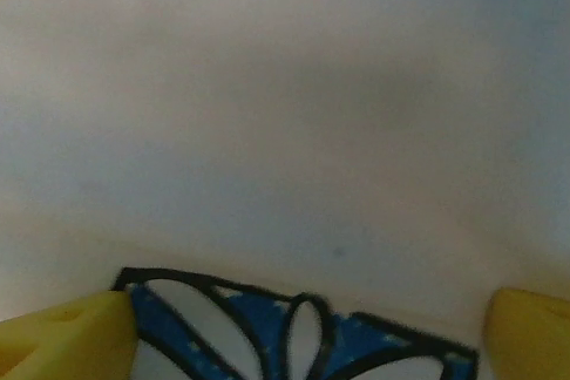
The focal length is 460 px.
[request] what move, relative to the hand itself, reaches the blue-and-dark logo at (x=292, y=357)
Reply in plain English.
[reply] 4 mm to the left, 11 mm down and 1 mm back to reach the blue-and-dark logo at (x=292, y=357).
